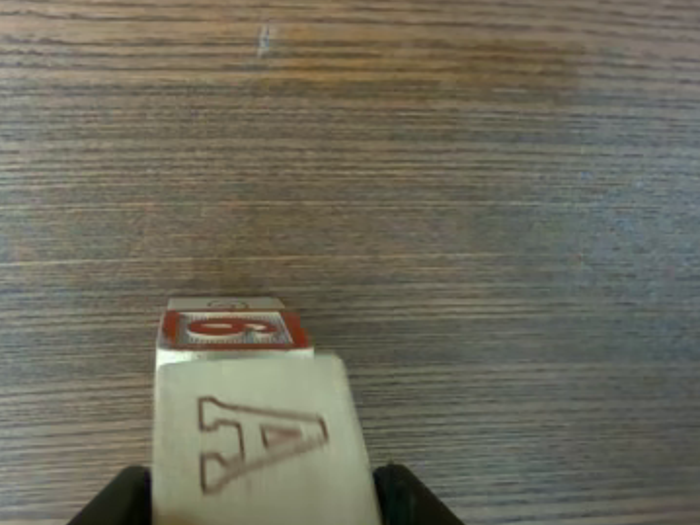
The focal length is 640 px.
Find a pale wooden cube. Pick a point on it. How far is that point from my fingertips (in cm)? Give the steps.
Where the fingertips would meet: pixel (263, 499), depth ≈ 9.5 cm
Pale wooden cube: pixel (266, 520), depth ≈ 8.1 cm
Forward = object depth − fingertip depth = 8.1 − 9.5 = -1.4 cm
Right of the fingertips ≈ 0.0 cm
Down from the fingertips ≈ -0.2 cm
Straight-line distance = √(forward² + right² + down²) = √((-1.4)² + 0.0² + (-0.2)²) = 1.4 cm
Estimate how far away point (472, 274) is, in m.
0.18
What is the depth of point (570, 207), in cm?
18.1
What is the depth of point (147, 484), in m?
0.09
